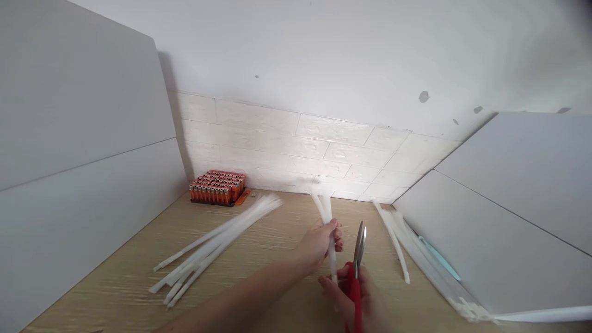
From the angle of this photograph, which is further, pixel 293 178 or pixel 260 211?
pixel 293 178

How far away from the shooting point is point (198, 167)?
1.573 ft

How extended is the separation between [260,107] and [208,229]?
0.410 m

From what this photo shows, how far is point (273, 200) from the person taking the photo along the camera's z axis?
18.25 inches

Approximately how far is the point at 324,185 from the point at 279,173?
0.169 meters

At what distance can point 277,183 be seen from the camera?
0.516 m

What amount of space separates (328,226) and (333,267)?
0.080 meters

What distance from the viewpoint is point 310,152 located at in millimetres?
433

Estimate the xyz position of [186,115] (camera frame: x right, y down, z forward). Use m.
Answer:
(-0.284, -0.169, 0.366)

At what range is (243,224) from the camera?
35.6 cm

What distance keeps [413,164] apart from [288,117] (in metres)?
0.423

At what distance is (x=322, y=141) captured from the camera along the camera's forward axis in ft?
1.343

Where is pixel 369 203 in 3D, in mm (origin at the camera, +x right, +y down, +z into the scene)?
(263, 185, 548)

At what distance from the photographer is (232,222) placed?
34.7cm

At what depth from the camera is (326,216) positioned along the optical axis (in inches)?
12.66

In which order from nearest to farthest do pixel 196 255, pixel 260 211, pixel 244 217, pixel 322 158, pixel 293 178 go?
pixel 196 255 → pixel 244 217 → pixel 260 211 → pixel 322 158 → pixel 293 178

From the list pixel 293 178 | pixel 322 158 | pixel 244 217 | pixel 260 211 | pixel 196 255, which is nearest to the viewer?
pixel 196 255

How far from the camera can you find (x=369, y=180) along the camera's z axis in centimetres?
49.8

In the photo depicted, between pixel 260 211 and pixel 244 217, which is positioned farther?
pixel 260 211

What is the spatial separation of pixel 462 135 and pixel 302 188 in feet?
1.659

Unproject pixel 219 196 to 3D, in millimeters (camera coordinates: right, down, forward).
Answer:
(-222, 110, 406)

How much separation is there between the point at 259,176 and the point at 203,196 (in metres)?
0.173

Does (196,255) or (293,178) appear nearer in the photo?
(196,255)
